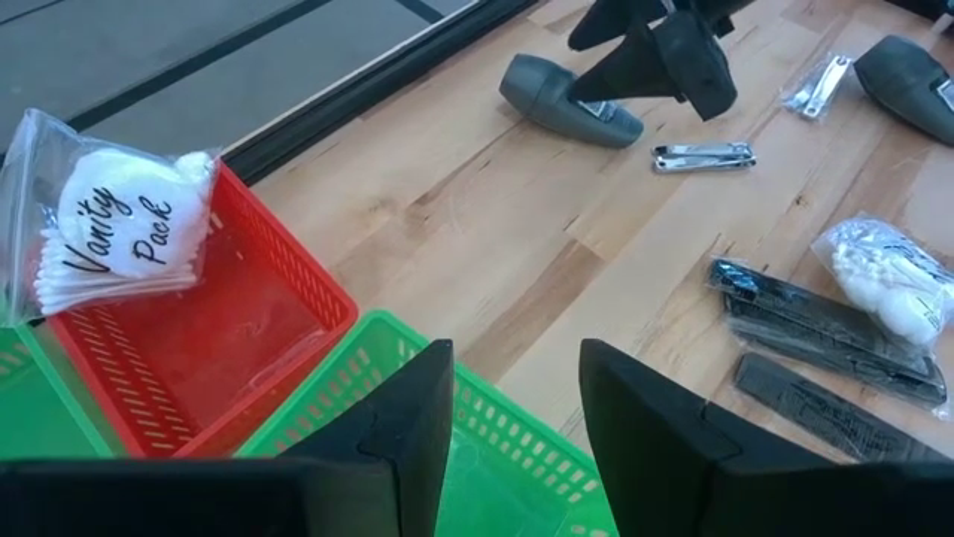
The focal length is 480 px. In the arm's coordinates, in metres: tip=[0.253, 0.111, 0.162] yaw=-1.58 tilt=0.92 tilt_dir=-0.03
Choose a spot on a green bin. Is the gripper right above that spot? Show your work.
Green bin: pixel (492, 449)
Going straight down, the gripper lands at: (492, 486)
Error right in the image ≈ 0.000 m
Error up in the image ≈ 0.017 m
Image right, in the arm's axes = (cos(yaw), sin(yaw)) = (cos(-1.58), sin(-1.58)) = (-0.009, -1.000)
Image up, in the arm's axes = (-sin(yaw), cos(yaw)) = (1.000, -0.009)
Move = error right * image right + error up * image up = 0.000 * (-0.009, -1.000) + 0.017 * (1.000, -0.009) = (0.017, 0.000) m
Target = tip + move = (0.253, 0.111) + (0.017, 0.000) = (0.270, 0.111) m
Length of the move = sqrt(0.017^2 + 0.000^2) = 0.017 m
Lined up (within 0.02 m)? 0.017 < 0.02, so yes
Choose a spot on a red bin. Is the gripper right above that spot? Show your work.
Red bin: pixel (225, 343)
Going straight down, the gripper lands at: (492, 486)
Error right in the image ≈ -0.158 m
Error up in the image ≈ 0.076 m
Image right, in the arm's axes = (cos(yaw), sin(yaw)) = (cos(-1.58), sin(-1.58)) = (-0.009, -1.000)
Image up, in the arm's axes = (-sin(yaw), cos(yaw)) = (1.000, -0.009)
Move = error right * image right + error up * image up = -0.158 * (-0.009, -1.000) + 0.076 * (1.000, -0.009) = (0.077, 0.157) m
Target = tip + move = (0.253, 0.111) + (0.077, 0.157) = (0.330, 0.268) m
Length of the move = sqrt(0.077^2 + 0.157^2) = 0.175 m
Lined up (within 0.02 m)? 0.175 >= 0.02, so no
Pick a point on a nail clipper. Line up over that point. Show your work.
Nail clipper: pixel (704, 154)
Going straight down, the gripper lands at: (492, 486)
Error right in the image ≈ 0.166 m
Error up in the image ≈ 0.237 m
Image right, in the arm's axes = (cos(yaw), sin(yaw)) = (cos(-1.58), sin(-1.58)) = (-0.009, -1.000)
Image up, in the arm's axes = (-sin(yaw), cos(yaw)) = (1.000, -0.009)
Move = error right * image right + error up * image up = 0.166 * (-0.009, -1.000) + 0.237 * (1.000, -0.009) = (0.236, -0.168) m
Target = tip + move = (0.253, 0.111) + (0.236, -0.168) = (0.489, -0.057) m
Length of the move = sqrt(0.236^2 + (-0.168)^2) = 0.290 m
Lined up before the move (within 0.02 m)? 0.290 >= 0.02, so no
